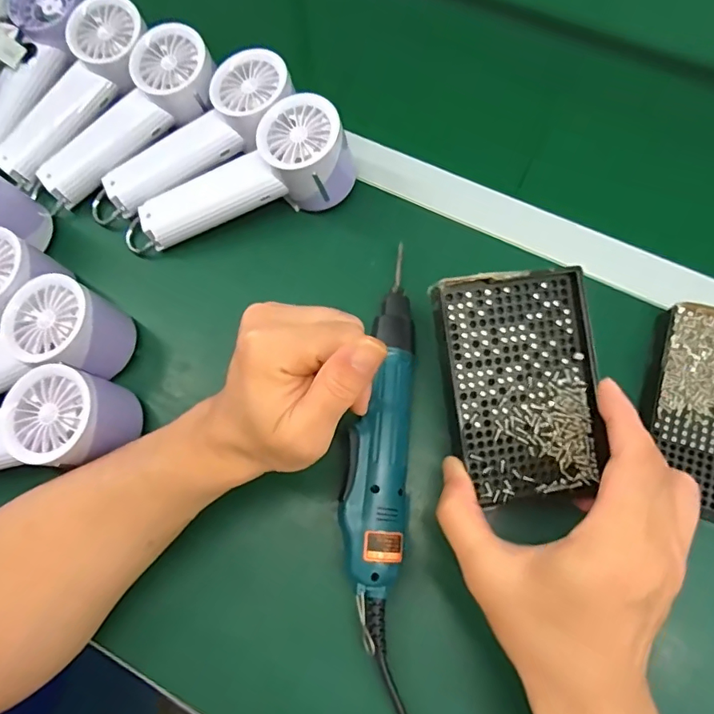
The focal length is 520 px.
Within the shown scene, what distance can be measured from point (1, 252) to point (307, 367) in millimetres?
266

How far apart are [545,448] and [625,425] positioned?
5.9 cm

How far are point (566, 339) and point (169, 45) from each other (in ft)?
1.254

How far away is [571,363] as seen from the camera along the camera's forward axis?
1.035ft

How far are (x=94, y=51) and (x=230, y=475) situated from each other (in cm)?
37.3

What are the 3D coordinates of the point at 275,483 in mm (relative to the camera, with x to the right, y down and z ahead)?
(-57, 88, 363)

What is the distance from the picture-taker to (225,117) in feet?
1.330

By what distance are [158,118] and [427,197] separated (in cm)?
23.4

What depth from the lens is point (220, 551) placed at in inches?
13.75

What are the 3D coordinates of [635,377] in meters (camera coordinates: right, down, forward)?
(0.208, 0.015, 0.387)

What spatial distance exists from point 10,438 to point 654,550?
0.369 metres

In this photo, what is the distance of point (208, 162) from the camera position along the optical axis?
0.421 meters

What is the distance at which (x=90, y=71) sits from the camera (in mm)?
442

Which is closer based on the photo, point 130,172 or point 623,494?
point 623,494

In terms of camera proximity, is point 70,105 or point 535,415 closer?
point 535,415

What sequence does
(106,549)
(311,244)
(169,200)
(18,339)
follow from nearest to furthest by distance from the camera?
1. (106,549)
2. (18,339)
3. (169,200)
4. (311,244)

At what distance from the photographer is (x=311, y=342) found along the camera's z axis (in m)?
0.257

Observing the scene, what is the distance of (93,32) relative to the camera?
1.404 ft

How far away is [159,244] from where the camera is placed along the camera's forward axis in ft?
1.370

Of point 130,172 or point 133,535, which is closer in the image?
point 133,535

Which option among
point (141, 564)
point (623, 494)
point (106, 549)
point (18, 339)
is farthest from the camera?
point (18, 339)

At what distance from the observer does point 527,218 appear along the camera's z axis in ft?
1.459

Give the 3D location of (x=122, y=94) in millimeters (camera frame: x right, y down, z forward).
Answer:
(-201, -225, 443)
